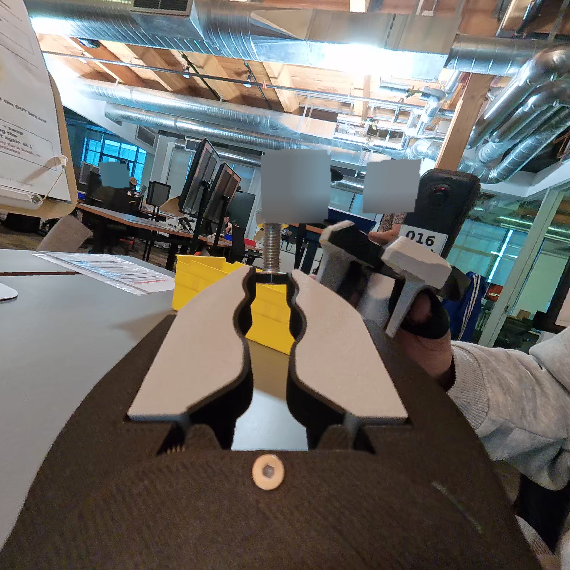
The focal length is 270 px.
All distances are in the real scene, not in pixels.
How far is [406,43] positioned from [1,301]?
2.936m

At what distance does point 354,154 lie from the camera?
5.034 metres

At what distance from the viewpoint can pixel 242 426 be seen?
0.254 m

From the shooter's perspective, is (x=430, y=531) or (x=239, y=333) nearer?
(x=430, y=531)

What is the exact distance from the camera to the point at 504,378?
0.284 m

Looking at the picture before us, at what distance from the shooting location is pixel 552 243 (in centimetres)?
415.2

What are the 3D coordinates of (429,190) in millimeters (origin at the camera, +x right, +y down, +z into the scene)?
(120, -79, 233)

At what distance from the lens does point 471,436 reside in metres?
0.062

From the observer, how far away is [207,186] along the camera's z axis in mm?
1208

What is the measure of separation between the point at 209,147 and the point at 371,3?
2774 mm

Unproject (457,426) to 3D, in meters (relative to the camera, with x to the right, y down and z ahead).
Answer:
(0.039, 0.033, 0.063)

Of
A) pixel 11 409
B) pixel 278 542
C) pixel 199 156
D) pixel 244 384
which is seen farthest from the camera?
pixel 199 156

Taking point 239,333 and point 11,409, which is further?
point 11,409

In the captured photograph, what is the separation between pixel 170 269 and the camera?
3.295 metres

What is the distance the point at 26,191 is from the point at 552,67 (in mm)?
2860

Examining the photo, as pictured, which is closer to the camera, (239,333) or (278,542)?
(278,542)

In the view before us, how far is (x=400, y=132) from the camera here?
4.277 metres

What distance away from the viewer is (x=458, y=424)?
6.4cm

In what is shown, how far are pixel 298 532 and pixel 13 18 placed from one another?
2.024ft

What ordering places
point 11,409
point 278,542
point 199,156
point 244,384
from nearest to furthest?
point 278,542 → point 244,384 → point 11,409 → point 199,156

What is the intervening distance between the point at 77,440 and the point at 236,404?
0.036m

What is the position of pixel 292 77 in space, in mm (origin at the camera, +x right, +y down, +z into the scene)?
(75, -3117, 4083)

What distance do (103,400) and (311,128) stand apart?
5.252 meters
